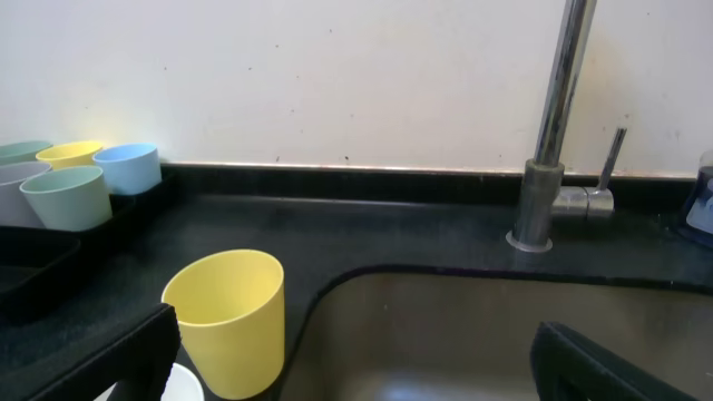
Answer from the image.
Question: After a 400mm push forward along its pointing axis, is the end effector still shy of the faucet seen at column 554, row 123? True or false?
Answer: False

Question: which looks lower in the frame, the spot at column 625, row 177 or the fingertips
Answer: The fingertips are lower in the frame.

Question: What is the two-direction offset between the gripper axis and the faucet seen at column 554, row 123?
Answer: Move the gripper 0.191m to the right and 0.026m down.

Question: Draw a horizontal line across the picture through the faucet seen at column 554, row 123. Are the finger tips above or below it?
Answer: In the picture, the finger tips are below the faucet seen at column 554, row 123.

